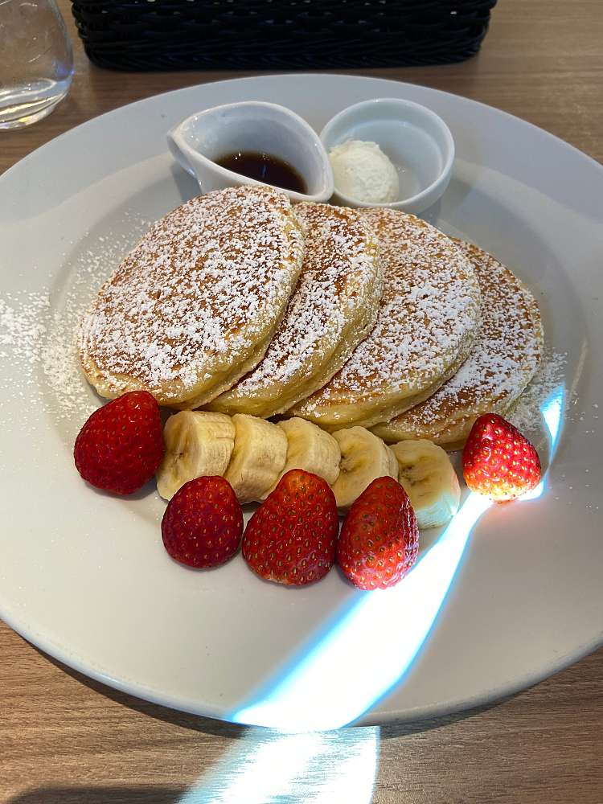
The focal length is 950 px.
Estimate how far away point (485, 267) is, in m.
0.399
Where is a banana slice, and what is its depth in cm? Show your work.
Location: (428, 481)
Endpoints: (412, 440), (445, 524)
Span in pixels = sqrt((445 - 412)^2 + (524 - 440)^2) = 90 px
Real span: about 3.1 cm
Depth = focal length * real span / span in pixels = 950 * 3.1 / 90 = 32.7 cm
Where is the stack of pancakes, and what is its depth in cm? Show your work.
Location: (313, 318)
Endpoints: (95, 299), (542, 341)
Span in pixels = sqrt((542 - 95)^2 + (341 - 299)^2) = 449 px
Real span: about 16.8 cm
Depth = focal length * real span / span in pixels = 950 * 16.8 / 449 = 35.5 cm
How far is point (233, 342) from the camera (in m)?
0.338
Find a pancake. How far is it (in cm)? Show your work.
Location: (194, 299)
Endpoints: (101, 395), (289, 203)
Span in pixels = sqrt((289 - 101)^2 + (395 - 203)^2) = 269 px
Real span: about 10.1 cm
Depth = focal length * real span / span in pixels = 950 * 10.1 / 269 = 35.7 cm
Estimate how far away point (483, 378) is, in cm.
35.9
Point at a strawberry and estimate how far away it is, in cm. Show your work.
Location: (293, 531)
Endpoints: (276, 582), (313, 474)
Span in pixels = sqrt((313 - 276)^2 + (582 - 474)^2) = 114 px
Real span: about 3.7 cm
Depth = focal length * real span / span in pixels = 950 * 3.7 / 114 = 30.8 cm
